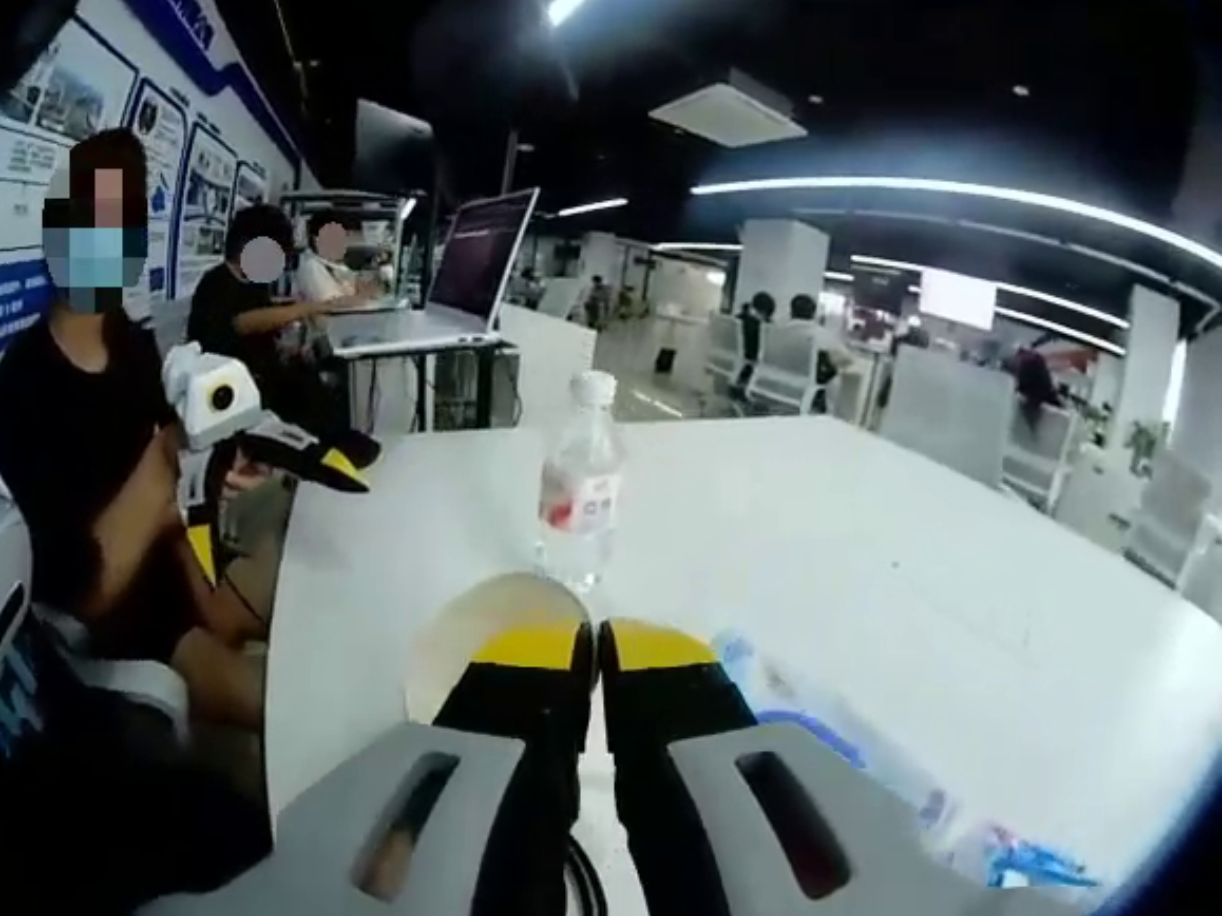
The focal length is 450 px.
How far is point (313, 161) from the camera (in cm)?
399.3
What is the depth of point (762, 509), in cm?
53.3
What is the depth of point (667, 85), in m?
2.697
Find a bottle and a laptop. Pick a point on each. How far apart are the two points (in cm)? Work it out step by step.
Bottle: pixel (581, 471), depth ≈ 31.2 cm
Laptop: pixel (484, 243), depth ≈ 73.8 cm
Difference in the image plane ≈ 39.5 cm
Depth difference = 73.8 − 31.2 = 42.6 cm
Distance = √(difference in the image plane² + depth difference²) = √(39.5² + 42.6²) = 58.1 cm
